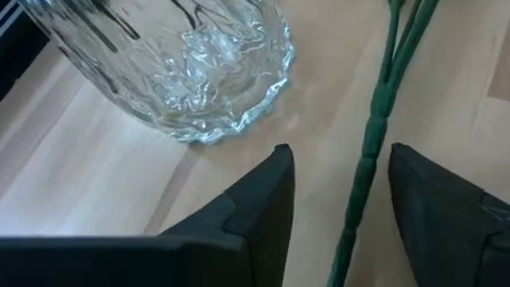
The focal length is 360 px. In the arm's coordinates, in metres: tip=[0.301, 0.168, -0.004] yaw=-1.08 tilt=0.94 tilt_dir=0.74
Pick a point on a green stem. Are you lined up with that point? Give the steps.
Green stem: pixel (379, 106)
Spot straight below the gripper: (349, 169)
Offset right in the picture ≈ 0.012 m
Offset up in the picture ≈ 0.020 m
Picture right, in the arm's axes = (cos(yaw), sin(yaw)) = (cos(-1.08), sin(-1.08)) = (0.471, -0.882)
Picture up, in the arm's axes = (-sin(yaw), cos(yaw)) = (0.882, 0.471)
Move = offset right × picture right + offset up × picture up = 0.012 × (0.471, -0.882) + 0.020 × (0.882, 0.471) = (0.023, -0.001) m
New position = tip + move = (0.301, 0.168) + (0.023, -0.001) = (0.324, 0.167) m
Length of the move = √(0.023² + (-0.001)²) = 0.023 m
Lined up (within 0.02 m)? 0.023 ≥ 0.02, so no
